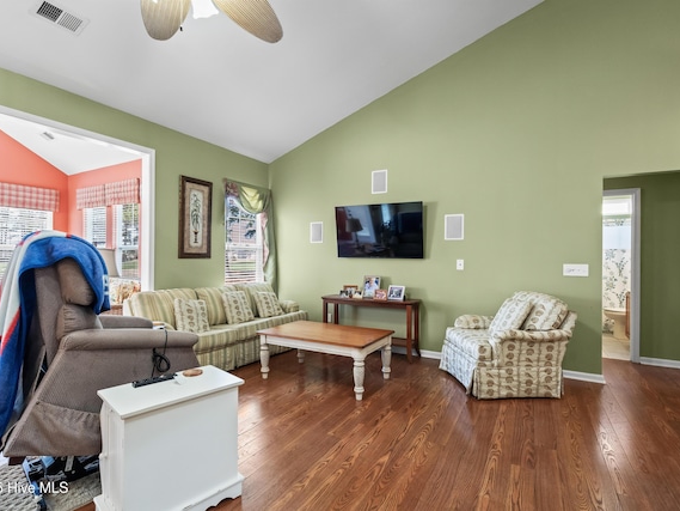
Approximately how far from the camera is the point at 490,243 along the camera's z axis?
4137 mm

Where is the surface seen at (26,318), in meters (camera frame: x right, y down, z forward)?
(-1.59, 0.32, 1.87)

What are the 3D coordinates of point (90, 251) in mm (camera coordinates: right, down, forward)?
(-1327, -19, 1954)

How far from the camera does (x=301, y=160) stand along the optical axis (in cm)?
538

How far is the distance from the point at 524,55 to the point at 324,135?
2565 millimetres

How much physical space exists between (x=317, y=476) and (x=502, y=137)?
379 centimetres

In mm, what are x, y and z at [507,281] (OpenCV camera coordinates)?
(1851, 291, 4054)

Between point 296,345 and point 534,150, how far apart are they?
10.5 feet

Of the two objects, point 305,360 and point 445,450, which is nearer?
point 445,450

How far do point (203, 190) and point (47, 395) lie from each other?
10.8 ft

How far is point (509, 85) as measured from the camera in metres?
4.03

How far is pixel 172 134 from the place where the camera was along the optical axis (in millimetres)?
4329

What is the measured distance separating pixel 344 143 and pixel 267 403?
3.47 m

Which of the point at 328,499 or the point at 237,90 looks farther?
the point at 237,90

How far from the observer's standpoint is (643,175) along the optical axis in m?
3.69

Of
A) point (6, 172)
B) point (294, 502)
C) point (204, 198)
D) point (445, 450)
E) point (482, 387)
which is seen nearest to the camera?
point (294, 502)

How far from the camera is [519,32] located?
397 cm

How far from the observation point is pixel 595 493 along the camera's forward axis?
1.90 metres

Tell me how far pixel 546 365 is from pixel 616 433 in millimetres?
728

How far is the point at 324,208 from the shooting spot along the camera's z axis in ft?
17.0

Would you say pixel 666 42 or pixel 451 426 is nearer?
pixel 451 426

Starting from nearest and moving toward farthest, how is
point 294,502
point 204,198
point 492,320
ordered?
1. point 294,502
2. point 492,320
3. point 204,198

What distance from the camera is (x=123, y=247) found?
5.85 metres
